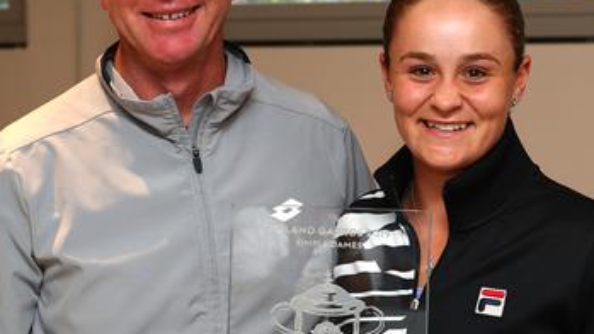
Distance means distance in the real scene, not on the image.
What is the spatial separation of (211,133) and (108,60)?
0.73 ft

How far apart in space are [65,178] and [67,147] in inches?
2.0

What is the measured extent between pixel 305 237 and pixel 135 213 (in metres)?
0.30

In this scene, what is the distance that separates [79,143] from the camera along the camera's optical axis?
6.65 ft

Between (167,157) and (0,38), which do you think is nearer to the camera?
(167,157)

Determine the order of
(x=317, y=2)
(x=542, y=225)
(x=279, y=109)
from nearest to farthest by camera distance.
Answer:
1. (x=542, y=225)
2. (x=279, y=109)
3. (x=317, y=2)

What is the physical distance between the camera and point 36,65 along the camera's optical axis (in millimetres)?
4970

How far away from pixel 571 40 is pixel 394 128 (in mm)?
676

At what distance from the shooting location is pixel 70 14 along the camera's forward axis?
16.1 ft

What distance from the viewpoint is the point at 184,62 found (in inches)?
79.6

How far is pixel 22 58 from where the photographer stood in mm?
4991

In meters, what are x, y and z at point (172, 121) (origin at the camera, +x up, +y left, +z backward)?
(0.07, 0.19, -2.01)

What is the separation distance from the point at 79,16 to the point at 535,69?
171 centimetres

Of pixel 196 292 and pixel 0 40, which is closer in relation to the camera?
pixel 196 292

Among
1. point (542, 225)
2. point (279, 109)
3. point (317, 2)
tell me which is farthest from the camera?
point (317, 2)

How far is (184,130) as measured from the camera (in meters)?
2.03

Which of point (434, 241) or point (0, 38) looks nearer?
point (434, 241)

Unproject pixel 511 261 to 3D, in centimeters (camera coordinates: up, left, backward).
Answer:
(-13, -29, -177)

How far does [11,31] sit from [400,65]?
351 centimetres

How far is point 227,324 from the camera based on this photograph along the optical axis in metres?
1.88

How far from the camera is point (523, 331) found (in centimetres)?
174

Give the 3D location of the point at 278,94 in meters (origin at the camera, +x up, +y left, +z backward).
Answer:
(0.12, 0.03, -2.17)

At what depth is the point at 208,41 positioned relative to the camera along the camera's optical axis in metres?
2.03
